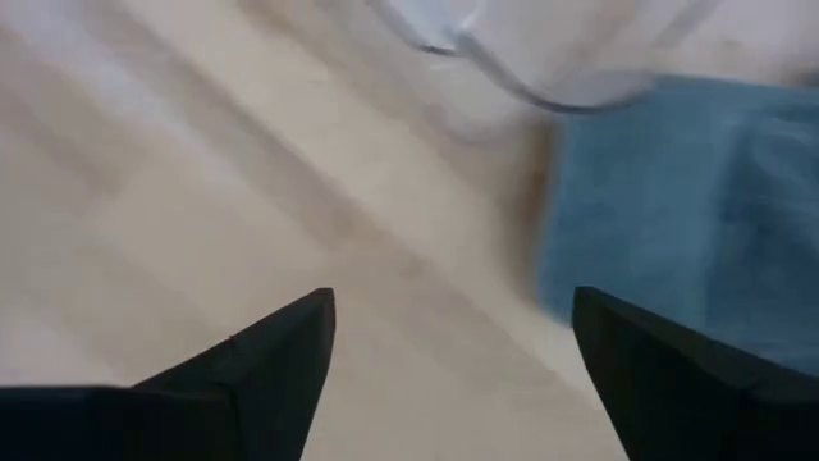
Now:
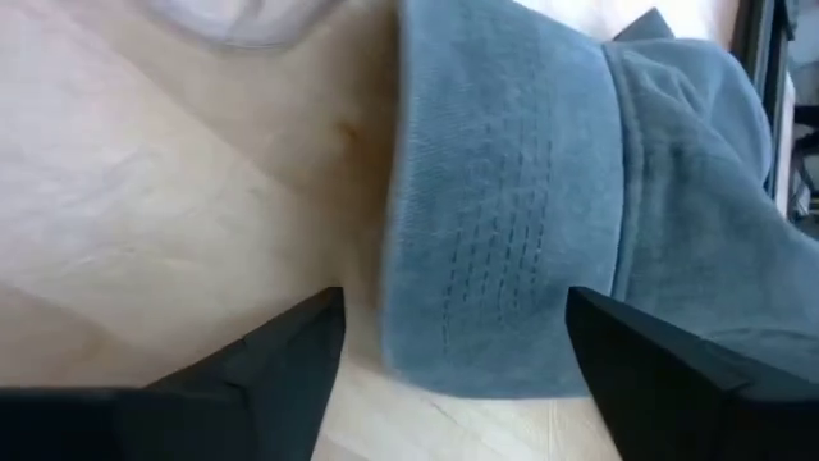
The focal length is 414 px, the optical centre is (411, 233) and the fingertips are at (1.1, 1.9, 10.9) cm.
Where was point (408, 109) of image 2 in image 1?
[558, 189]
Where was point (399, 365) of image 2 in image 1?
[544, 299]
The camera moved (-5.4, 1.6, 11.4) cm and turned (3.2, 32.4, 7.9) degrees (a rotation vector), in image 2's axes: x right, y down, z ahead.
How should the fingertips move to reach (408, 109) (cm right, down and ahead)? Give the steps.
Same point in image 1: (558, 189)
Lens distortion: small
With the camera's turn undone = (558, 189) rotated by (-3.2, -32.4, -7.9) degrees = (311, 211)
Parallax in y = 211 - 109 = 102 px
Pixels from centre = 211 - 233 = -22 px
Depth = (focal length × move down - pixels from centre × move ahead) / parallax = (414 × 1.6 - (-22) × 11.4) / 102 = (662.4 - (-250.8)) / 102 = 913.2 / 102 = 9.0 cm
Right of the camera = (x - centre x) × depth / focal length = (408 - 411) × 9.0 / 414 = -0.1 cm
Down from the camera = (y - centre y) × depth / focal length = (109 - 233) × 9.0 / 414 = -2.7 cm
From the fingertips = (right, down, depth) - fingertips = (-0.1, -2.7, 9.0) - (1.1, 1.9, 10.9) = (-1.2, -4.6, -1.9) cm
Between the fingers? no
